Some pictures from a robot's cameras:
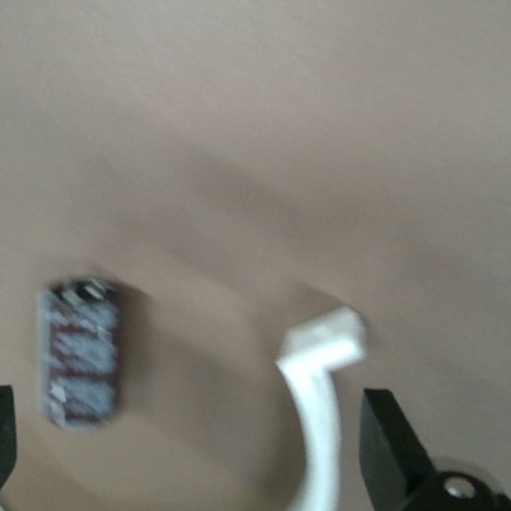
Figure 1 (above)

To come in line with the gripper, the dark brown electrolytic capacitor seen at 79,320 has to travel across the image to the right.
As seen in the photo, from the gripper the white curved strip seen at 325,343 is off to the right.
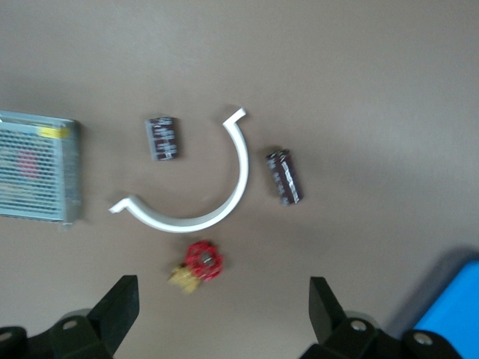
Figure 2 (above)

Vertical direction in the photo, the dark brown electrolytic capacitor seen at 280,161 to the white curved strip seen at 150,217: down.
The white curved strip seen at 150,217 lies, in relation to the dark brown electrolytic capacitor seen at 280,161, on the left side of it in the image.
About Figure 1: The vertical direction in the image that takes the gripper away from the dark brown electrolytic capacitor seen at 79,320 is down.
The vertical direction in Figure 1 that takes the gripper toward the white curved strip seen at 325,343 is up.
